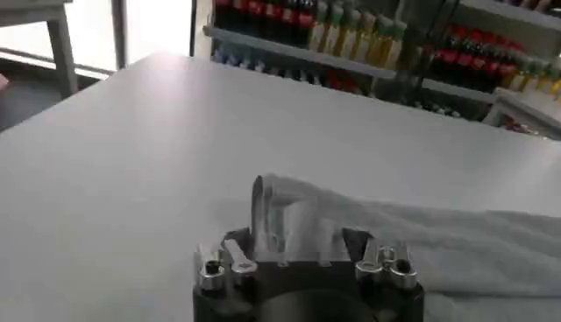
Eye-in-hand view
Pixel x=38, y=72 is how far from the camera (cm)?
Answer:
The camera is 204.7 cm from pixel x=38, y=72.
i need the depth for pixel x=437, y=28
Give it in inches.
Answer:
About 44.1 in.
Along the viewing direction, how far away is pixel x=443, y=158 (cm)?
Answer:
That's 44.9 cm.
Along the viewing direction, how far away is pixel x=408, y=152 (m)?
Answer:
Depth: 0.442 m.
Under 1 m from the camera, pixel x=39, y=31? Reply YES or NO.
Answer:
NO.
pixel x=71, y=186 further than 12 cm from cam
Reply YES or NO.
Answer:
YES.
